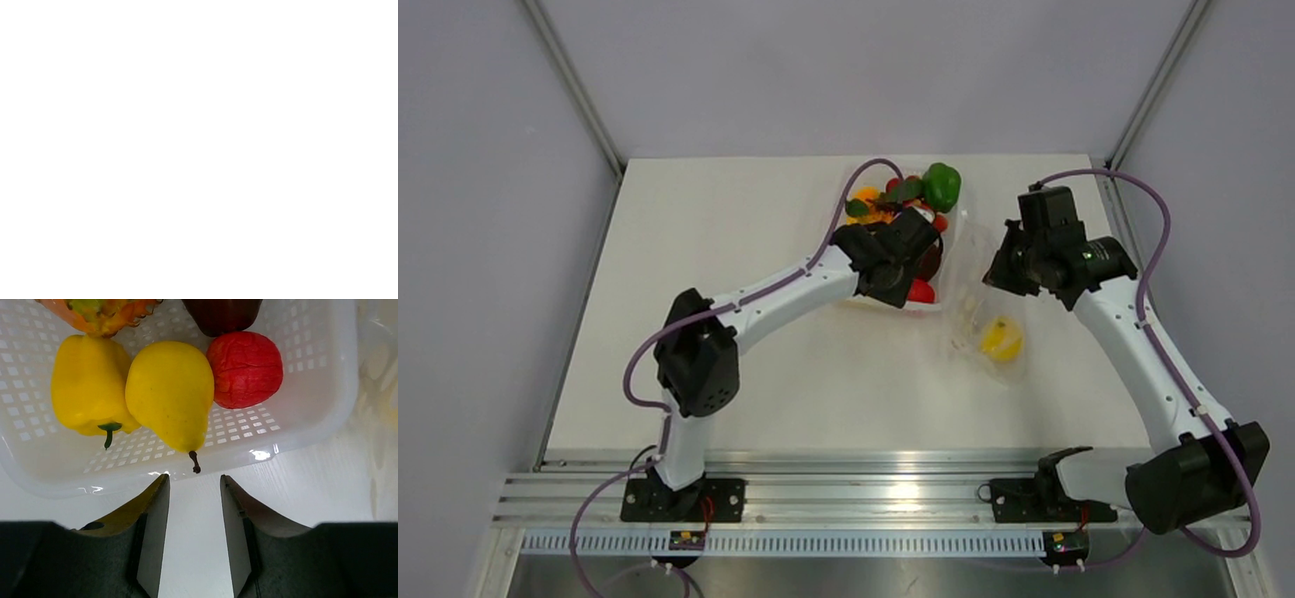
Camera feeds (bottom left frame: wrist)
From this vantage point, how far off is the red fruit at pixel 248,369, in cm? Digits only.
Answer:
18.8
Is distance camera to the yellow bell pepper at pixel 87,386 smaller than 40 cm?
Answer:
Yes.
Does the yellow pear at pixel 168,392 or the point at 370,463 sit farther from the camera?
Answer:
point at 370,463
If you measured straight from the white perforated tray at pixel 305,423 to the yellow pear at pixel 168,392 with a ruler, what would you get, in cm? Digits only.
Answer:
10.1
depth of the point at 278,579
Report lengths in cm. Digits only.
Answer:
5.6
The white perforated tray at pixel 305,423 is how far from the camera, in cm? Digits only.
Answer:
17.3
